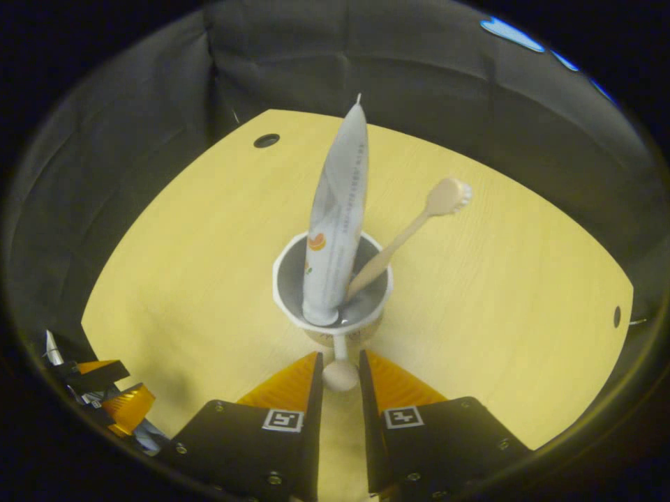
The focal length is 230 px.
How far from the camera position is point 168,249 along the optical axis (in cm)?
32.2

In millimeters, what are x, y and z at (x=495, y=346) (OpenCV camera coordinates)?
(195, 131, 195)

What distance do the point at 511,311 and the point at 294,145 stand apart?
0.493 metres

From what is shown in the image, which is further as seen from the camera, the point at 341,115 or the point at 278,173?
the point at 341,115

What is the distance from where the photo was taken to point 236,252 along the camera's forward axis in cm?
30.2

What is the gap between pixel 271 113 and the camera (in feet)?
1.670

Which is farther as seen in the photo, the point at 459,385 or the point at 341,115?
the point at 341,115

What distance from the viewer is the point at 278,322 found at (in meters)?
0.249

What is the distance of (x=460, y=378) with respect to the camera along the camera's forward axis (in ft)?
0.614

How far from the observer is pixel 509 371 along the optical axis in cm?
17.3

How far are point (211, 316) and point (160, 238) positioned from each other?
8.84 inches

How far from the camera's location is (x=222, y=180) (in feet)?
1.258

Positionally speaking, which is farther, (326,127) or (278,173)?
(326,127)

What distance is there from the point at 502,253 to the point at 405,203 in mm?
165

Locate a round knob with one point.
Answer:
(339, 376)

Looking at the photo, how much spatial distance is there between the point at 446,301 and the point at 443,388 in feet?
0.395

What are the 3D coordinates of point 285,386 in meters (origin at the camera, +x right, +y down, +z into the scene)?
(-0.025, 0.076, 0.090)

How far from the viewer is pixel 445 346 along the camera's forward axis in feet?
0.690
